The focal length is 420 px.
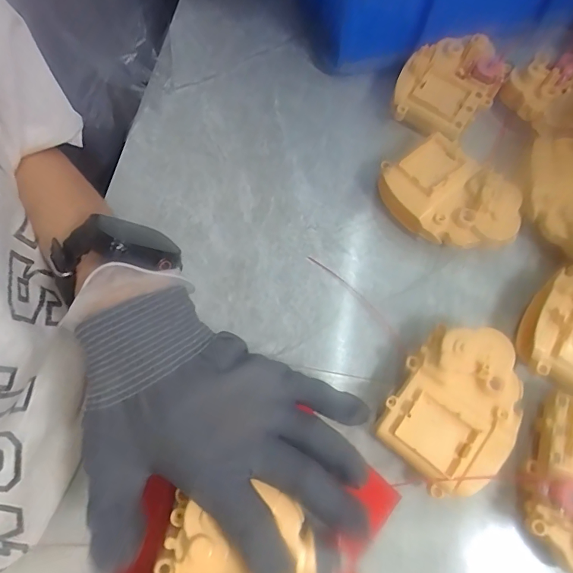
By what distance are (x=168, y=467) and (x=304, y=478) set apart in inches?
2.45

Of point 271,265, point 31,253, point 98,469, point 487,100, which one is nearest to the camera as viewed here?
point 98,469

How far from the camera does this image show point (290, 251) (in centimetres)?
31.9

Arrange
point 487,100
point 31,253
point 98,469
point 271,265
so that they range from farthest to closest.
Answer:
point 487,100 → point 271,265 → point 31,253 → point 98,469

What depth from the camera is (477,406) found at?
255mm

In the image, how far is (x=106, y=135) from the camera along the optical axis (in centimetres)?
35.2

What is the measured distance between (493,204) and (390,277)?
0.088 m

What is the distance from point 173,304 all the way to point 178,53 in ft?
0.953

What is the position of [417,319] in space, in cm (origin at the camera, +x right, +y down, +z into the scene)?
(9.5, 2.4, 29.9)

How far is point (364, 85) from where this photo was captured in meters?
0.364

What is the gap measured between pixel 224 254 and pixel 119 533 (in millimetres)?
189

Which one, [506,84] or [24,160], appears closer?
[24,160]

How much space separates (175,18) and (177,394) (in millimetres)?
374

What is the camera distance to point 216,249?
1.055 ft

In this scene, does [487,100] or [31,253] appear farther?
[487,100]

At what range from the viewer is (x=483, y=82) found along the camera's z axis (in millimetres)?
336

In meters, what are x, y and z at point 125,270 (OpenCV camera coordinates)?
(-0.078, -0.008, 0.202)

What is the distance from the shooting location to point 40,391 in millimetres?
273

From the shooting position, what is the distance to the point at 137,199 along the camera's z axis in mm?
336

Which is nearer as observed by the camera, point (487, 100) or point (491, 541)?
point (491, 541)

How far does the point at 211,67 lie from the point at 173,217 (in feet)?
0.497

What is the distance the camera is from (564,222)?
292 mm

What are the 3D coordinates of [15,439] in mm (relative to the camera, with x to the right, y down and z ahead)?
(-170, 96, 264)
